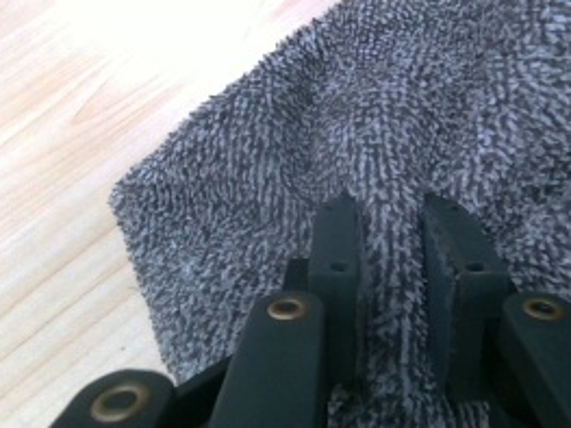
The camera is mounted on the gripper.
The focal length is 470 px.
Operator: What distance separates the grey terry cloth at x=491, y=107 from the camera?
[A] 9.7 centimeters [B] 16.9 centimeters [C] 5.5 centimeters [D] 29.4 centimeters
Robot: A
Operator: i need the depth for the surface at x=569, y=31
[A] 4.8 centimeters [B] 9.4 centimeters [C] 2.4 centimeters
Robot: B
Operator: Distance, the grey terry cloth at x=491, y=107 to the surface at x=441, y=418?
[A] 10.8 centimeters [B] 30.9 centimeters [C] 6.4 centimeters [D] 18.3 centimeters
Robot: C
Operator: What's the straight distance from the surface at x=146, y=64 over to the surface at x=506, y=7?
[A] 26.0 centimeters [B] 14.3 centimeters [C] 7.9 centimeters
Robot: B
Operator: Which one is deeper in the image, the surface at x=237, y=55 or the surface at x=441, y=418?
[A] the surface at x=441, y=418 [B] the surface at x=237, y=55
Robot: B
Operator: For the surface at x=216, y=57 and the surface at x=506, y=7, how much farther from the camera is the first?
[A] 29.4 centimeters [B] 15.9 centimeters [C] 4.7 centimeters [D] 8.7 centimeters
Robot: D
